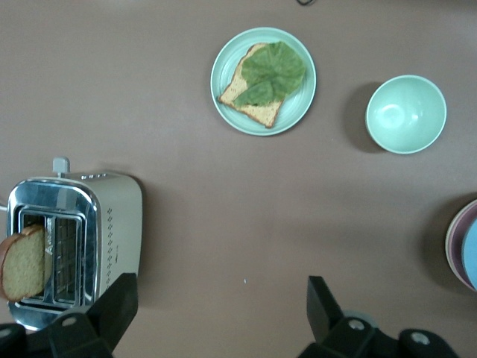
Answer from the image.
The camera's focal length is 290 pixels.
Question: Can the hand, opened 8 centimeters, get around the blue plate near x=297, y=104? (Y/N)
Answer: N

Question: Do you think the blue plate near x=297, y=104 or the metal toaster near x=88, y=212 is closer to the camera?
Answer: That would be the metal toaster.

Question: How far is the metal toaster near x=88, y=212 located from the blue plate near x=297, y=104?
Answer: approx 41.1 centimeters

